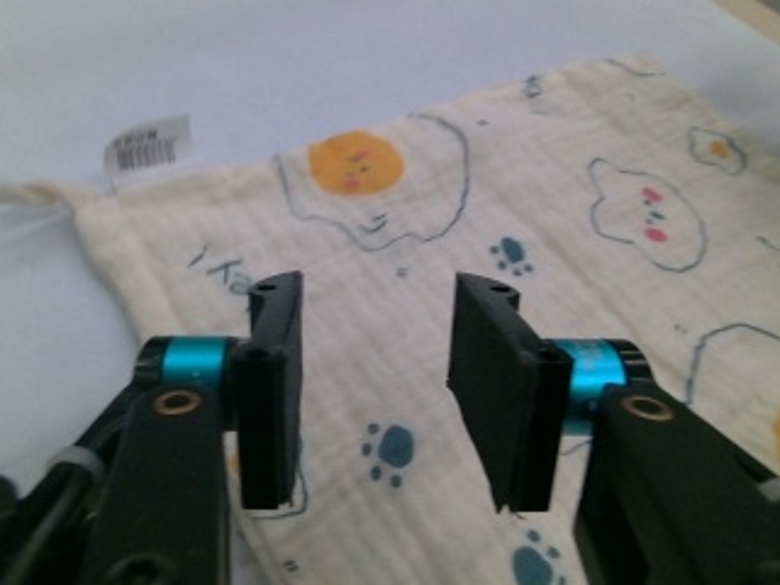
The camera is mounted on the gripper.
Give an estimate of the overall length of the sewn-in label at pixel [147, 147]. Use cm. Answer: I'd put the sewn-in label at pixel [147, 147] at 3.3 cm.
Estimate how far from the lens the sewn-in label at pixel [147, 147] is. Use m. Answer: Around 0.187 m.
